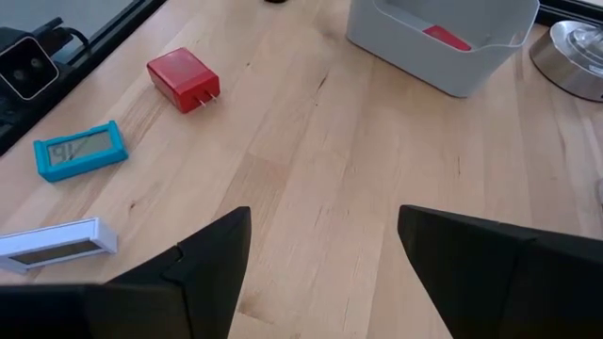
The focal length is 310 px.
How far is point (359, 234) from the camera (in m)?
0.262
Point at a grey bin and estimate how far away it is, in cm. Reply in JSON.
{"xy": [491, 24], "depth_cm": 40.5}
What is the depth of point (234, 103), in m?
0.321
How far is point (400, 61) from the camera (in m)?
0.377
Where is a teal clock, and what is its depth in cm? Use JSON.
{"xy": [72, 154], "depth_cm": 25.2}
